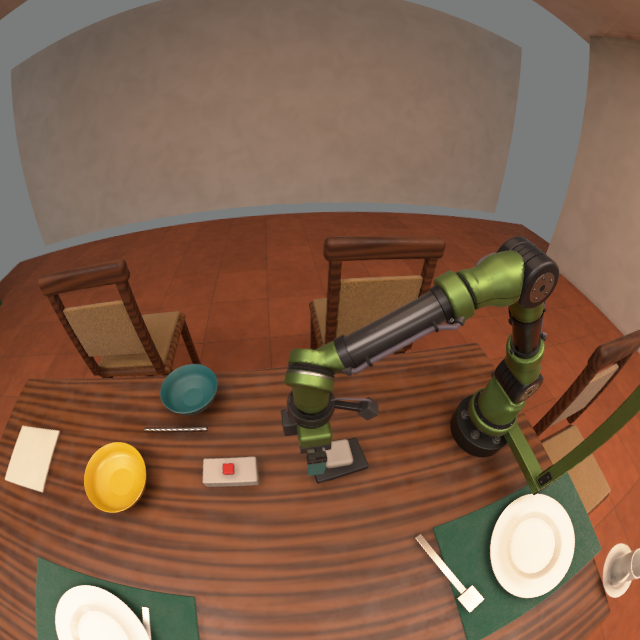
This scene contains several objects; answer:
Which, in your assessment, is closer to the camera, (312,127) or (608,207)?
(608,207)

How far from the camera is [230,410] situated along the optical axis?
26.89 inches

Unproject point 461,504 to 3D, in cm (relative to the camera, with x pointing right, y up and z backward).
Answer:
(31.4, -40.9, -49.2)

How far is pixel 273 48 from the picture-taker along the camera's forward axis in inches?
107.05

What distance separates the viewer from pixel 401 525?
0.470 metres

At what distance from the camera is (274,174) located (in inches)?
158.44

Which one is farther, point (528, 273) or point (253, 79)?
point (253, 79)

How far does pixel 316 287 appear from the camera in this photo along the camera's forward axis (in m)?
2.489

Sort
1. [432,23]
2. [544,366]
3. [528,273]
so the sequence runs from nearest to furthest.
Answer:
[528,273], [544,366], [432,23]

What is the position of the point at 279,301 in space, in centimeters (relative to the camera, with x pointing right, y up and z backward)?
(-32.9, 15.0, -231.9)

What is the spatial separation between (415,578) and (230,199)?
15.623 ft

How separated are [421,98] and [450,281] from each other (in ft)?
16.201

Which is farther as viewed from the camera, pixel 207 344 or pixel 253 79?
pixel 253 79

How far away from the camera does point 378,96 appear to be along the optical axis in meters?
3.398

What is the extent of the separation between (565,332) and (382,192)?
356.8 cm

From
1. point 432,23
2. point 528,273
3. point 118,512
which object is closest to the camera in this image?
point 528,273

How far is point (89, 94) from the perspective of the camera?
2.385 m

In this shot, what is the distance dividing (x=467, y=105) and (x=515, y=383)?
5.338 metres

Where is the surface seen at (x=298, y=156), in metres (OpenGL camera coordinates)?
(-0.328, 2.497, -3.899)

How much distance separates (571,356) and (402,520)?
2487mm

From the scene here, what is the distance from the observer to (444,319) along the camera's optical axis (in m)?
0.305

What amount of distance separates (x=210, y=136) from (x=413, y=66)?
131.05 inches

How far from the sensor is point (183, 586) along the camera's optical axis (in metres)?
0.340
